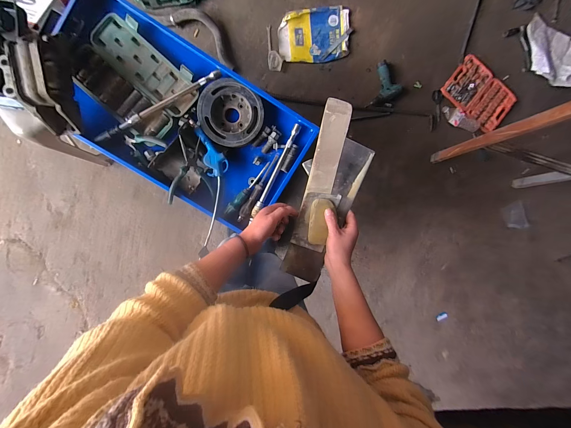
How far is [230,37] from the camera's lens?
1209 millimetres

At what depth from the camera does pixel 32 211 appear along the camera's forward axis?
4.303 ft

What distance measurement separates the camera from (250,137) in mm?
662

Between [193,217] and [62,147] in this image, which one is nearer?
[62,147]

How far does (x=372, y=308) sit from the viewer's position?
4.850ft

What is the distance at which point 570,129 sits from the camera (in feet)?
3.693

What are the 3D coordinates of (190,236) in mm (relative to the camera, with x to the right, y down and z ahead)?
(-513, 121, 1360)

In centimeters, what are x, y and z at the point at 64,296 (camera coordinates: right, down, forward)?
(-121.3, 45.5, 138.2)

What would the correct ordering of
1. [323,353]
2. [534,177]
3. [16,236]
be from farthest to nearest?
1. [16,236]
2. [534,177]
3. [323,353]

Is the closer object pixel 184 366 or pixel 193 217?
pixel 184 366

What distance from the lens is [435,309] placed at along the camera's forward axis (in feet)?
5.076

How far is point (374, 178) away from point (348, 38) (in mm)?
691

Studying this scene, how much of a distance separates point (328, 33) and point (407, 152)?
0.705m

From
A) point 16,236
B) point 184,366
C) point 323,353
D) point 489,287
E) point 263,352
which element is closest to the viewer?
point 184,366

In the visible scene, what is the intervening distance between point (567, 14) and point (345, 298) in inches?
66.60

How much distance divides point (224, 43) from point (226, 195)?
35.75 inches

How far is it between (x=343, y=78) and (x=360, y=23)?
0.813 feet

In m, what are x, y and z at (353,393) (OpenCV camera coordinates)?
(0.071, 0.185, 0.260)

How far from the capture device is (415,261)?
1.454m

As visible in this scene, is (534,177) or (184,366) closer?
(184,366)

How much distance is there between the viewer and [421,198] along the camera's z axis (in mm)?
1392

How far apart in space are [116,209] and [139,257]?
280mm

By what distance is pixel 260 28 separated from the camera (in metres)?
1.214
